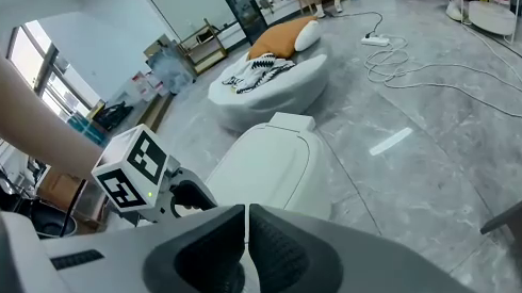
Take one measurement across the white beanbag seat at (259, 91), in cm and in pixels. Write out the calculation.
Physical span ≈ 71.3 cm
Opposite edges: (212, 105), (327, 72)
Span in the image = √((327 - 212)² + (105 - 72)²) = 120 px
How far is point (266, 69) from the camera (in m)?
0.899
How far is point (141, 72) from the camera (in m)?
2.910
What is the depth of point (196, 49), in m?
2.816
